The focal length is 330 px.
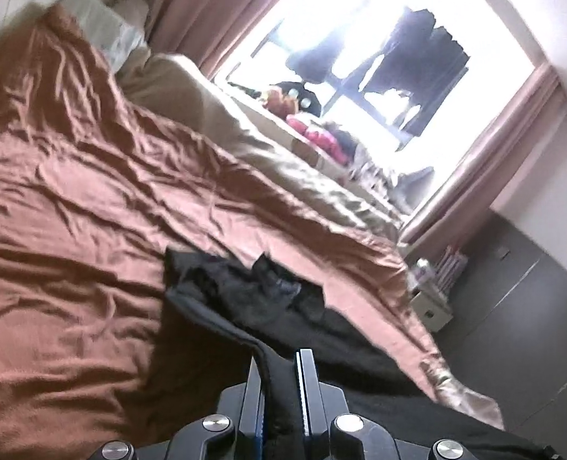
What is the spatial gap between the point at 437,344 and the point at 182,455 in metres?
2.276

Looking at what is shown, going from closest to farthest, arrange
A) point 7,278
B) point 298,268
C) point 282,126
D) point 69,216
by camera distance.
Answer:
point 7,278
point 69,216
point 298,268
point 282,126

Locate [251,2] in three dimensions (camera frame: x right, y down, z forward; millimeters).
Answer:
(-147, -1126, 1321)

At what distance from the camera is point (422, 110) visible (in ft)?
6.659

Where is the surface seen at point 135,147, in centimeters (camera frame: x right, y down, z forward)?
(-39.1, -23.2, 79.9)

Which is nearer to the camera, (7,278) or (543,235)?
(7,278)

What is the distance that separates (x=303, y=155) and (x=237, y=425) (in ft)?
6.159

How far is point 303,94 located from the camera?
2.121 m

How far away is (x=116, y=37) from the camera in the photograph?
937 millimetres

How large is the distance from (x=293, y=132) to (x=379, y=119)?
84.0 cm

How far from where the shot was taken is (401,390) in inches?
8.08

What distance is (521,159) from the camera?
6.185 feet

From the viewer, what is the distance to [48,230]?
1.295 feet

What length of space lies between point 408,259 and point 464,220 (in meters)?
0.510

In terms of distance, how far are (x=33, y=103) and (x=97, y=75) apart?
251 mm

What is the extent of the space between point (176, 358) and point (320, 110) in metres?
2.128

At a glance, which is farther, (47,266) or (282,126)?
(282,126)

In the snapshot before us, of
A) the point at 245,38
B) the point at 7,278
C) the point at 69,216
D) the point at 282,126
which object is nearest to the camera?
the point at 7,278

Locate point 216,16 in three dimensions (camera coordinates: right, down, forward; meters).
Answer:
(-0.313, -1.050, 1.328)

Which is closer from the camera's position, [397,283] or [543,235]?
[397,283]

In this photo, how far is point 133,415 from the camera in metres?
0.269

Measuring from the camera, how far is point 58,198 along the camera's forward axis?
1.505 feet

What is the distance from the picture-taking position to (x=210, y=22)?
134.6 cm
